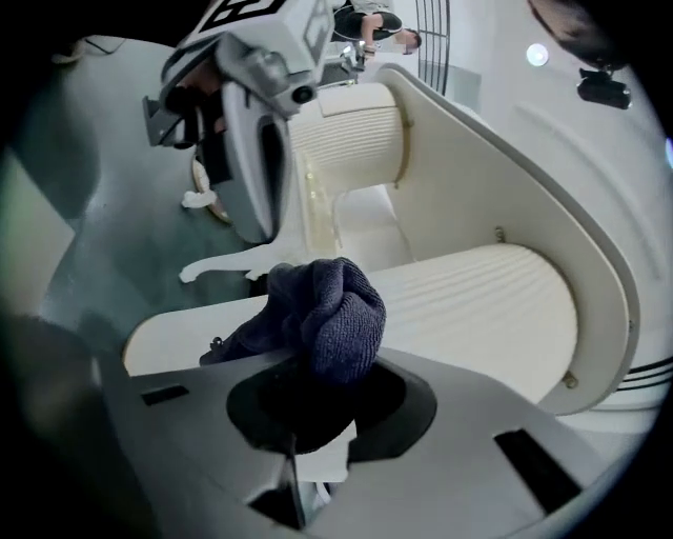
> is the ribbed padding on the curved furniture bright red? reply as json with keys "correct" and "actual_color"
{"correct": false, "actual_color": "cream white"}
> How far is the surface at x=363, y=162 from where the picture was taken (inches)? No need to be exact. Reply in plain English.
The z-distance from the camera to the surface at x=363, y=162 is 18 in.
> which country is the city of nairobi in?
kenya
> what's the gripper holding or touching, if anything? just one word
cloth
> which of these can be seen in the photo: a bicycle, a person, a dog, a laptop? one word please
person
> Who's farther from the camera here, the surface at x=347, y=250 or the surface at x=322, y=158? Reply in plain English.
Of the pair the surface at x=347, y=250 and the surface at x=322, y=158, the one farther out is the surface at x=347, y=250.
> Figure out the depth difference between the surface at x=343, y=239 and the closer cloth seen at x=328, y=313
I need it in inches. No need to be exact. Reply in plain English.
The difference in camera distance, the surface at x=343, y=239 minus the cloth seen at x=328, y=313, is 25 in.
